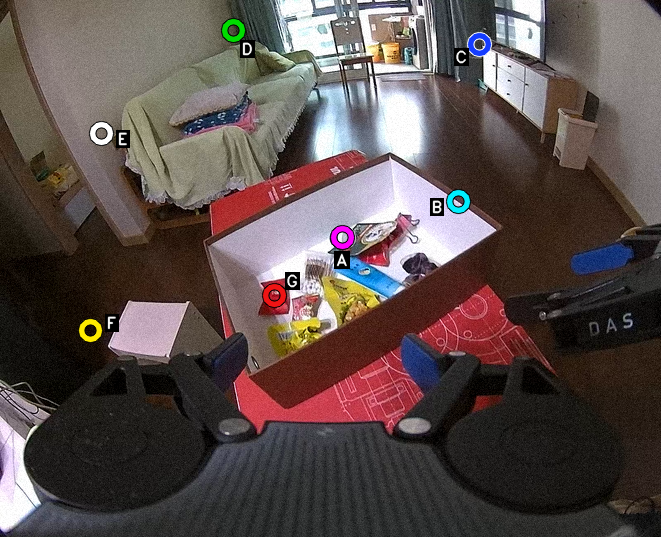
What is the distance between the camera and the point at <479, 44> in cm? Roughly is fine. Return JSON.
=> {"value_cm": 263}
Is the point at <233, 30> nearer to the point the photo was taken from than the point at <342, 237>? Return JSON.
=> {"value": false}
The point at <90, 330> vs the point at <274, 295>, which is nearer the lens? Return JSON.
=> {"value": "point at <274, 295>"}
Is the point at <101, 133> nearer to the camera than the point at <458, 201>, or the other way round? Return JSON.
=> {"value": "point at <458, 201>"}
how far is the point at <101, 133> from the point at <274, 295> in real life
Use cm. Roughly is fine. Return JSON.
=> {"value_cm": 176}
